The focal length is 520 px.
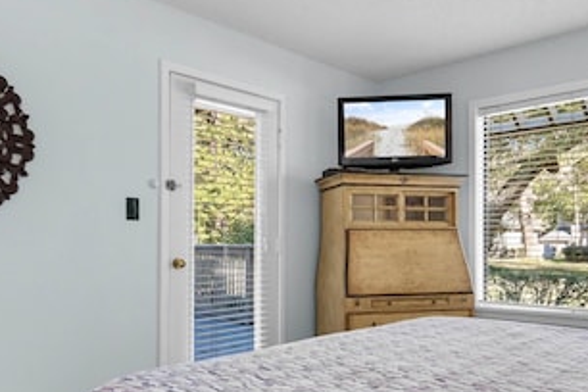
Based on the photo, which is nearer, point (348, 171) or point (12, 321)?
point (12, 321)

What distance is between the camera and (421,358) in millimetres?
1461

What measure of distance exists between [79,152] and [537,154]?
9.54 ft

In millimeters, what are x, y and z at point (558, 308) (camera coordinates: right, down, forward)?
(1708, 746, 3462)

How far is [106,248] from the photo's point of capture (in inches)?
104

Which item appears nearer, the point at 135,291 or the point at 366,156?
the point at 135,291

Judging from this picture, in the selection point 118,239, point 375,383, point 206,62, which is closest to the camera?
point 375,383

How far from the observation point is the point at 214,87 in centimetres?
324

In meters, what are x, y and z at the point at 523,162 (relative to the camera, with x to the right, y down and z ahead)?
(1.56, -0.21, 3.73)

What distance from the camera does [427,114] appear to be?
3.79 metres

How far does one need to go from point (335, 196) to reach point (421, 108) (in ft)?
2.96

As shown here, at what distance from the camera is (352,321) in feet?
10.8

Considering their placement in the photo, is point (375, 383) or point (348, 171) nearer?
point (375, 383)

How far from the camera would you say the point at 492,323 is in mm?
2073

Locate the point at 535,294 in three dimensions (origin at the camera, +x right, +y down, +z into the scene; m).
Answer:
(1.62, 0.68, 3.59)

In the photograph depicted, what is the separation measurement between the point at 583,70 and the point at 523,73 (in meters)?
0.36

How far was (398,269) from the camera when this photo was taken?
3422 mm

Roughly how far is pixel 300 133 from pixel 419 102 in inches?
33.6

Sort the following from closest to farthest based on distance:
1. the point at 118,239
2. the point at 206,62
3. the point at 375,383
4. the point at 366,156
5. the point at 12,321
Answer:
the point at 375,383
the point at 12,321
the point at 118,239
the point at 206,62
the point at 366,156

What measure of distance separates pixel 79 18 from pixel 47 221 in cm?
103

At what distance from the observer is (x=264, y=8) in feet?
10.1

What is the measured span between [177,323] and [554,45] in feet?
9.67

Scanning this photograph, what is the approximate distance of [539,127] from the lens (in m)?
3.68
